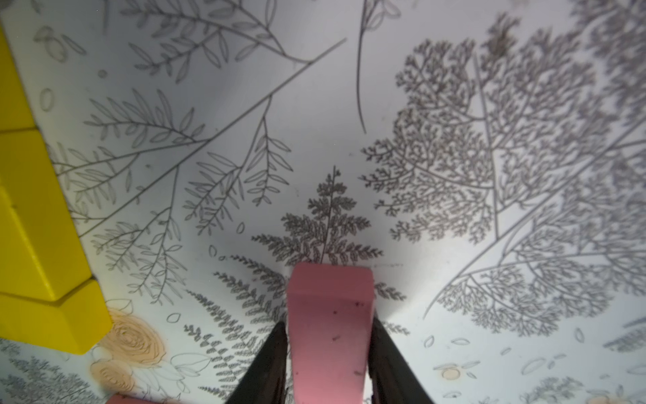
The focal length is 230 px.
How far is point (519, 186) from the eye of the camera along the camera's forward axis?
0.068m

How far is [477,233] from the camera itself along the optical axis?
0.075 m

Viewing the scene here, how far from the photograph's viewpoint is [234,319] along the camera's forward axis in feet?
0.343

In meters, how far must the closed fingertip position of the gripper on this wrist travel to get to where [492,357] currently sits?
0.070

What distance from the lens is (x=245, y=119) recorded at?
6.9 centimetres

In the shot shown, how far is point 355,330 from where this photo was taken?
0.079m

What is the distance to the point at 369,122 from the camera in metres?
0.066

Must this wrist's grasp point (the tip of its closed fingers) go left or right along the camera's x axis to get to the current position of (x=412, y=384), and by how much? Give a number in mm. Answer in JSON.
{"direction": "right", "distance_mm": 23}

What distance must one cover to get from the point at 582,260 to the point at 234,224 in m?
0.120

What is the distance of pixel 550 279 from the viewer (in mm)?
79

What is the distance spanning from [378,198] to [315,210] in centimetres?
2.2

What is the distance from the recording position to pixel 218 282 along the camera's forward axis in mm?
97

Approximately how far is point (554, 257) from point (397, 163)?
0.061m

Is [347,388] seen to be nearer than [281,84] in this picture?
No

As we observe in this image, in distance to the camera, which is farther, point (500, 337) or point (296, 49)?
point (500, 337)

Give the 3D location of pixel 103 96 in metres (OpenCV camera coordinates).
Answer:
(-0.070, -0.031, 0.071)

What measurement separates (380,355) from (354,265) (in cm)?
2.8

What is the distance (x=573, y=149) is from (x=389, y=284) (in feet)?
0.217

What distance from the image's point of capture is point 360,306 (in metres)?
0.075

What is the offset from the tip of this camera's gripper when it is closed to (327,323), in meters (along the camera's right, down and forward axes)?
(0.000, -0.011, -0.016)

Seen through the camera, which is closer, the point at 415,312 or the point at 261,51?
the point at 261,51

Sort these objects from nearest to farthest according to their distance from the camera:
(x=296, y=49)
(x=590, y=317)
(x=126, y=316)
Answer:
(x=296, y=49), (x=590, y=317), (x=126, y=316)

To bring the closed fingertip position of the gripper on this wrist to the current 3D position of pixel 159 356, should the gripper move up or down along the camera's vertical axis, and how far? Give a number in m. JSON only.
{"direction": "down", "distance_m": 0.026}

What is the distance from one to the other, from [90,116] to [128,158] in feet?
0.051

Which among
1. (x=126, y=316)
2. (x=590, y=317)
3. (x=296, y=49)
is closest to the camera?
(x=296, y=49)

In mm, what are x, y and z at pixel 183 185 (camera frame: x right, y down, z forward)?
(-51, -6, 81)

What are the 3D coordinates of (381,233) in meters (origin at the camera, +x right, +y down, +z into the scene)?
(0.019, 0.010, 0.079)
